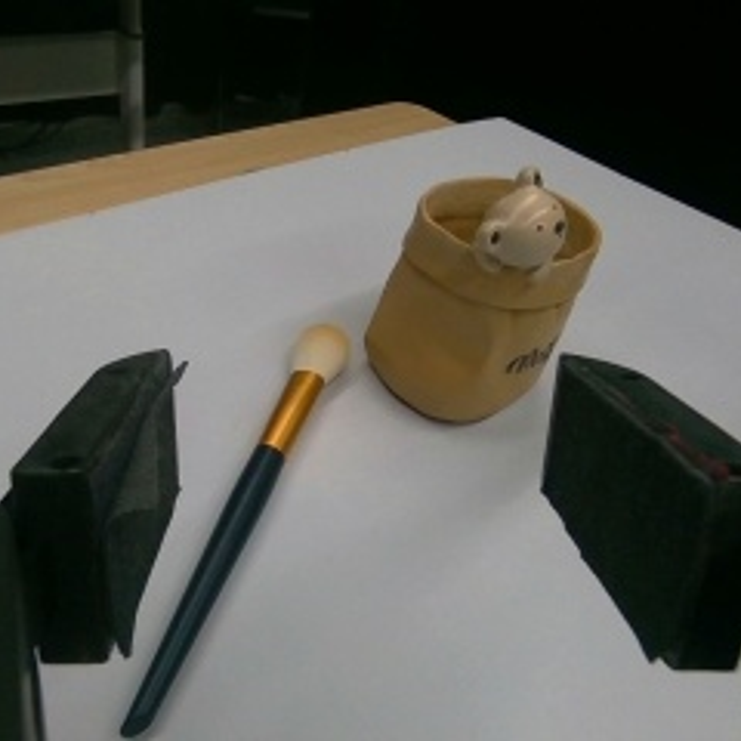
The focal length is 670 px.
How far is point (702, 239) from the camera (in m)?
0.458
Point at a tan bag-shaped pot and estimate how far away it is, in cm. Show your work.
Pixel: (467, 325)
Edge pixels: (396, 265), (559, 332)
Size in the image = sqrt((559 - 396)^2 + (332 - 265)^2) = 176 px
Real size ≈ 7.0 cm
Distance from the camera = focal length * real size / size in the image = 670 * 7.0 / 176 = 26.6 cm
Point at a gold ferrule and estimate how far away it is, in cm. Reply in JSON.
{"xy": [304, 390], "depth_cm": 26.9}
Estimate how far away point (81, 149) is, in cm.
197.8
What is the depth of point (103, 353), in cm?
28.9
